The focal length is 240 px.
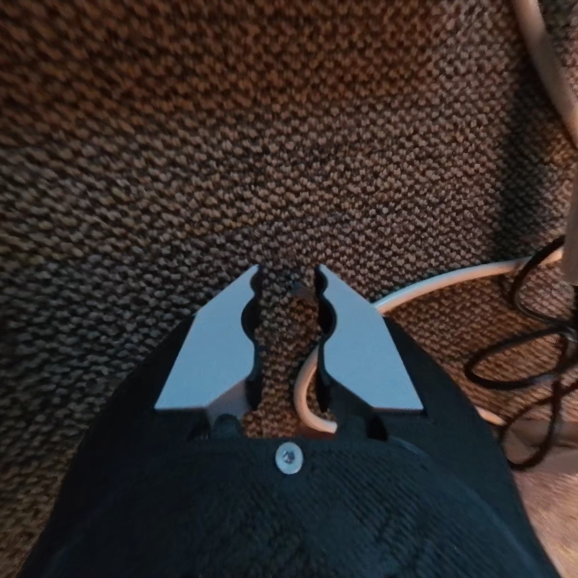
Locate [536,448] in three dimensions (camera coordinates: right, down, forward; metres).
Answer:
(0.268, 0.172, 0.262)

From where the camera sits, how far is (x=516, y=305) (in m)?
0.206

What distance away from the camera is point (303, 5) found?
0.127 meters

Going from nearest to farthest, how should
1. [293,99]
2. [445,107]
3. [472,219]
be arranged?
[293,99], [445,107], [472,219]

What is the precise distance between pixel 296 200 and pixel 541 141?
198 mm

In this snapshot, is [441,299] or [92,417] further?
[441,299]

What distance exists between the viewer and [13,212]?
0.386 ft

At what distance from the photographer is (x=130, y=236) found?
13.2 cm

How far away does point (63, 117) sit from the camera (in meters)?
0.114

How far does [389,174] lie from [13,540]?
33.6 cm

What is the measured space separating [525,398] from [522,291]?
0.403 ft

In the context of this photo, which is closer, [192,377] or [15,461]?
[192,377]

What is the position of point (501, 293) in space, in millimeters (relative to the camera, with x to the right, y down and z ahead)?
(183, 3, 208)

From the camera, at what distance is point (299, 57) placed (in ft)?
0.435

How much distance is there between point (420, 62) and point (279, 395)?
237 millimetres

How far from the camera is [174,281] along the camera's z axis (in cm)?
14.4

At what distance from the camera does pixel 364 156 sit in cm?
15.4
